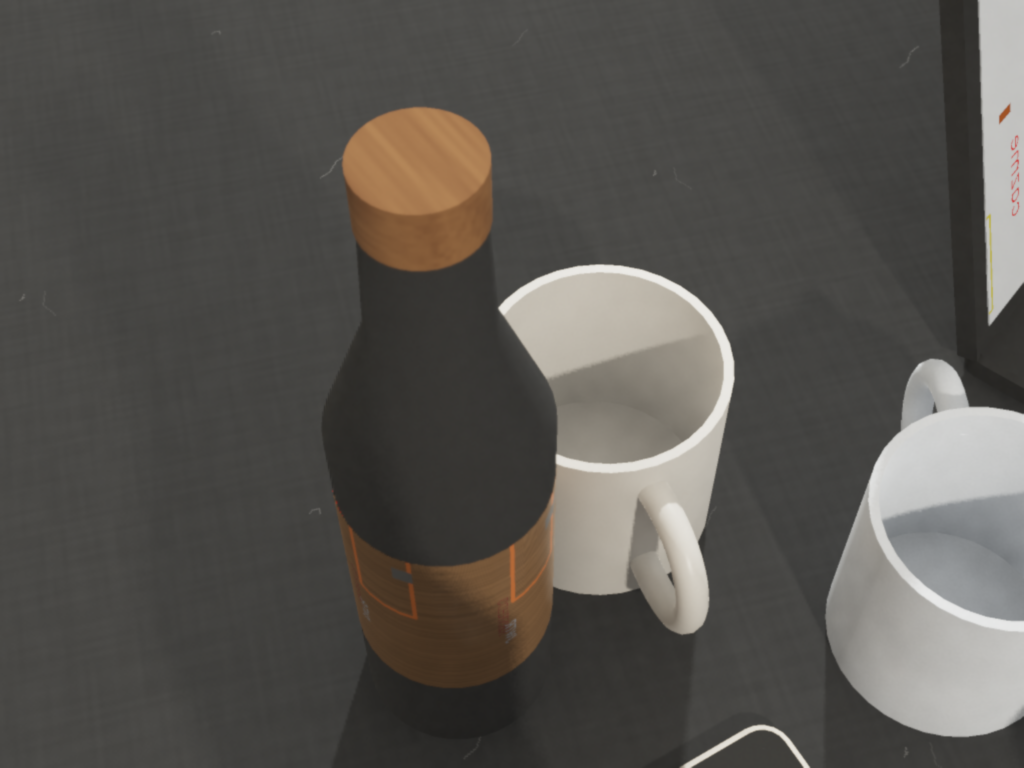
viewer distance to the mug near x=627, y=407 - 532 mm.
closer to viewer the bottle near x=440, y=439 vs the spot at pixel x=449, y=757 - The bottle near x=440, y=439.
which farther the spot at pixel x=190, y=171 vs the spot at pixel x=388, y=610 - The spot at pixel x=190, y=171.
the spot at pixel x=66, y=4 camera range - 672 mm.
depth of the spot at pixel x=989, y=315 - 529 mm.
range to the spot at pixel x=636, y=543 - 467 mm.
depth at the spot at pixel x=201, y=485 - 519 mm.
